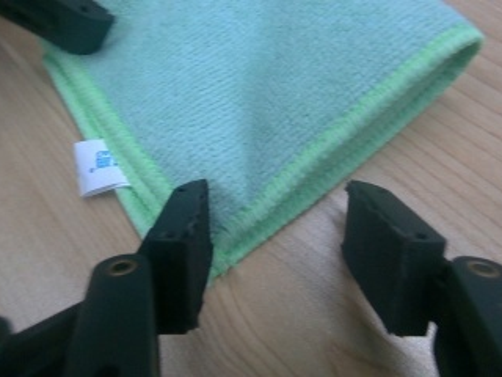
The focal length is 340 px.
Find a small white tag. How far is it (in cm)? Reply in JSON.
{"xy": [102, 178], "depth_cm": 12.5}
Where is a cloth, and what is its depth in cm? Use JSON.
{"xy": [248, 95], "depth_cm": 12.2}
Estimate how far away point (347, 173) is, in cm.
11.8
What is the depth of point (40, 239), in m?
0.123
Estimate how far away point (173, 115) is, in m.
0.129
